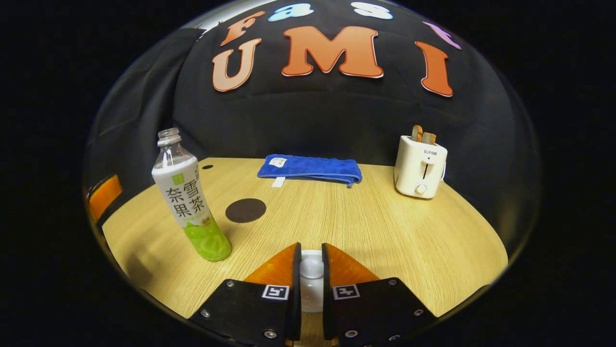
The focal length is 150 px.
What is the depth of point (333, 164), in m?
0.543
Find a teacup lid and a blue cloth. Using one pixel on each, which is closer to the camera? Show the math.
Teacup lid: pixel (311, 268), depth ≈ 10.6 cm
Blue cloth: pixel (308, 169), depth ≈ 50.7 cm
Compare the depths: 10.6 < 50.7
Closer: teacup lid
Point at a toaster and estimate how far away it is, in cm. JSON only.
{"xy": [420, 166], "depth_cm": 33.3}
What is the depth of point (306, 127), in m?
0.589
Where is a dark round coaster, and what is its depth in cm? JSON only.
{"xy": [245, 210], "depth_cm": 31.7}
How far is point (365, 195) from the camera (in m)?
0.399
